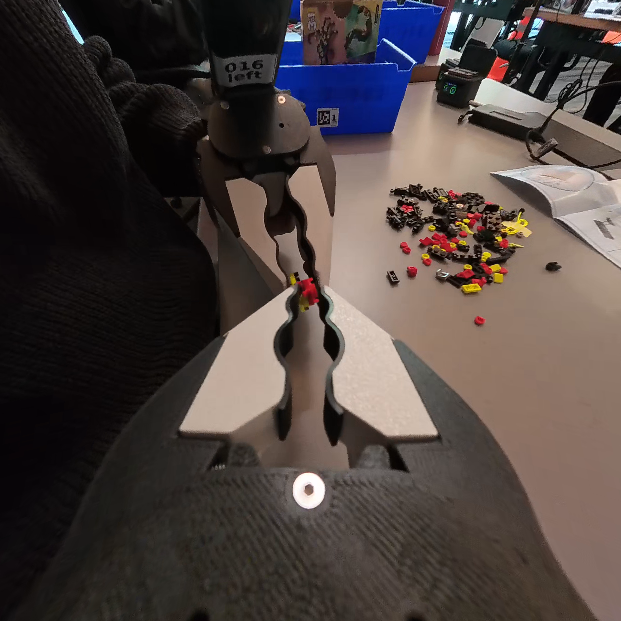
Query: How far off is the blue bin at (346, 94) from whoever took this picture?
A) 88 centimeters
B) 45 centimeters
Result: B
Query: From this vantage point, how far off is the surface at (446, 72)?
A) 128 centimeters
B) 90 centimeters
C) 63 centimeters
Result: C
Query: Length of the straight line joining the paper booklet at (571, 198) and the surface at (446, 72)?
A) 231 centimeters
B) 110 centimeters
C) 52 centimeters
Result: C
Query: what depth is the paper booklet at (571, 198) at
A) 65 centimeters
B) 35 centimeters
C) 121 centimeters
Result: B
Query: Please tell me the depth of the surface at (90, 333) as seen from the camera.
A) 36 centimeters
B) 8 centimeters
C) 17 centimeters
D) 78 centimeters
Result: C
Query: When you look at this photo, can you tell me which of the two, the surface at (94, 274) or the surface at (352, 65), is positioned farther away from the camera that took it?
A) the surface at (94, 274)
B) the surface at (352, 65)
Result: B
